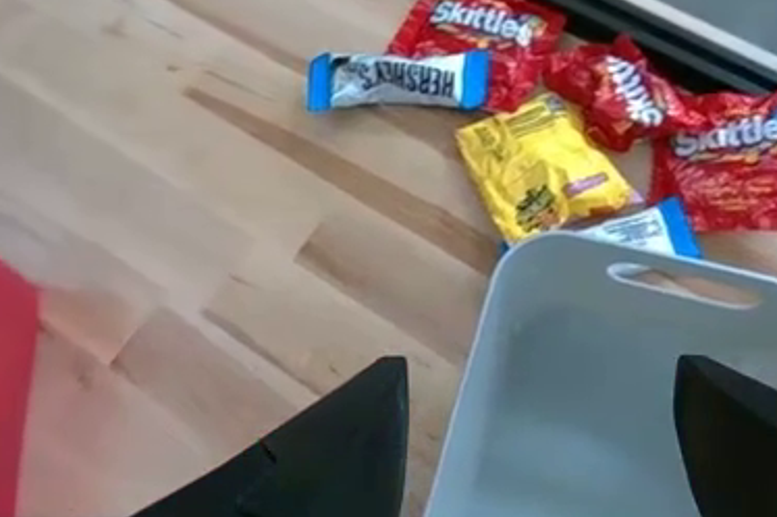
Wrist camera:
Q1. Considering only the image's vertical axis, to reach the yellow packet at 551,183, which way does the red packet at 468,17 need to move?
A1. down

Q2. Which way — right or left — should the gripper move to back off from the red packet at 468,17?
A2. right

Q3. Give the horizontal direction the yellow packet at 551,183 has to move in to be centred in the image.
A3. left

